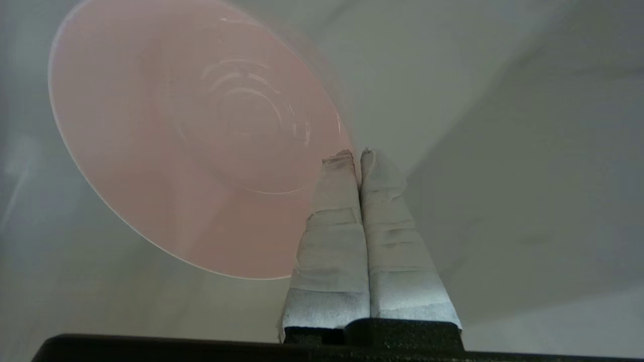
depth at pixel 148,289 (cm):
40.0
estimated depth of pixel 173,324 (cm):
43.6
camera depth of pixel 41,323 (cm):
35.0
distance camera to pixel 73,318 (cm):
36.3
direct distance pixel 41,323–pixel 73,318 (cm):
2.8
